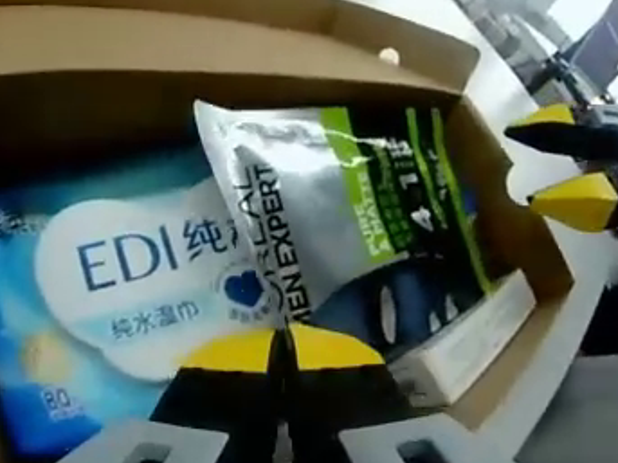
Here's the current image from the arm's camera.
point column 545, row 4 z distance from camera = 130 inches
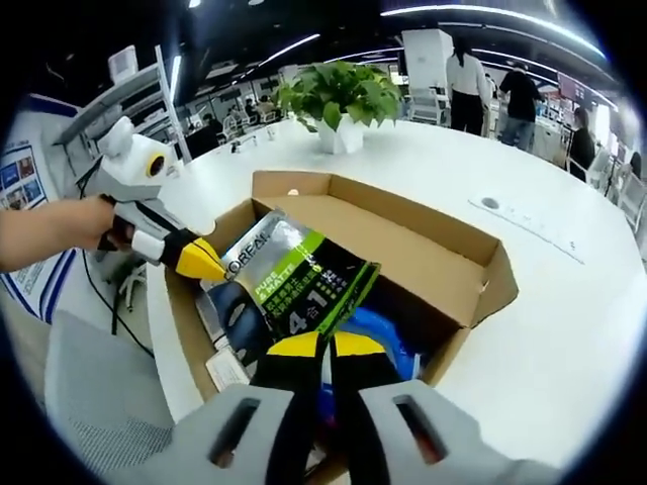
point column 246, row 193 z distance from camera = 21 inches
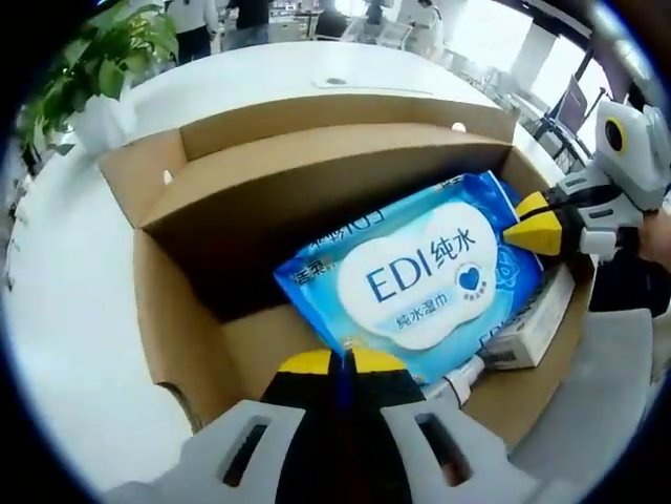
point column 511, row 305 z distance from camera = 5 inches
